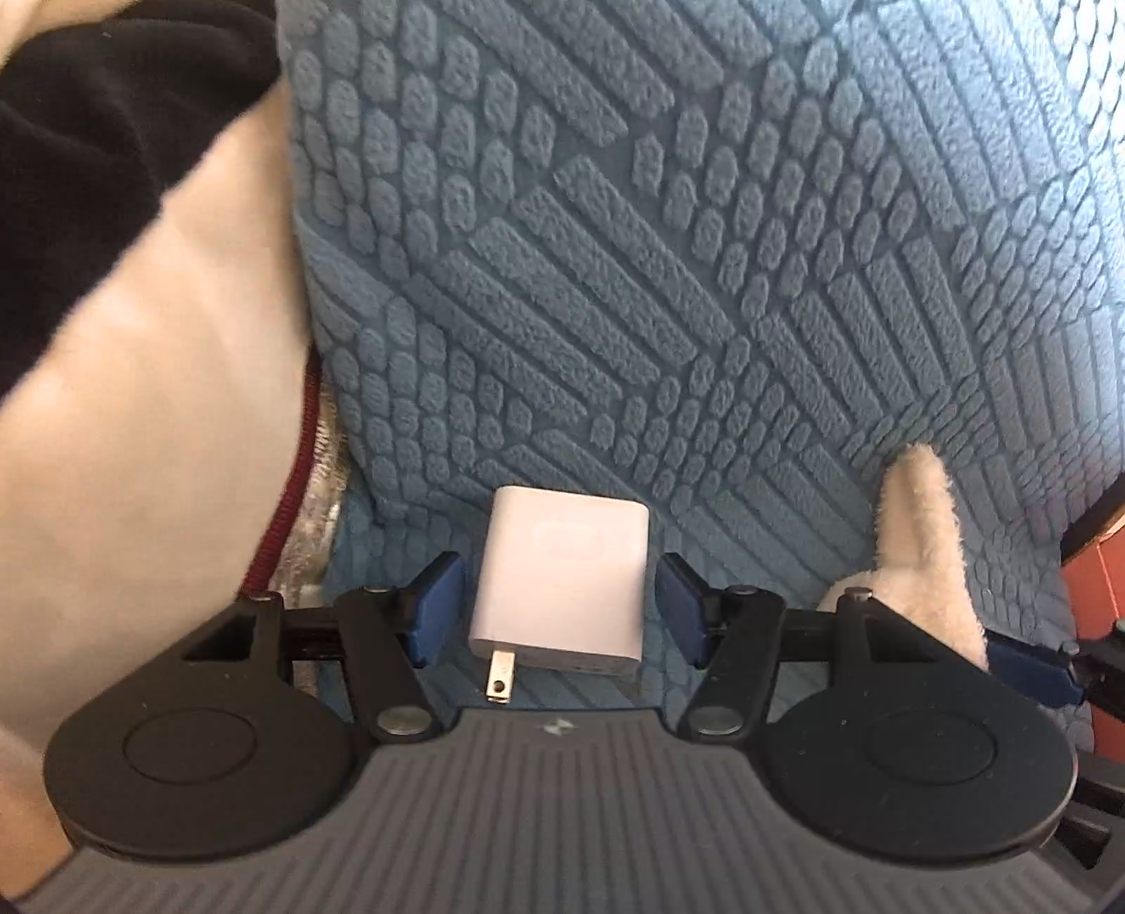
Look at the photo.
[request] quick one: x, y, z of the white charger from the camera in meters? axes x right, y down, z forward.
[reply] (0.001, 0.044, 0.147)
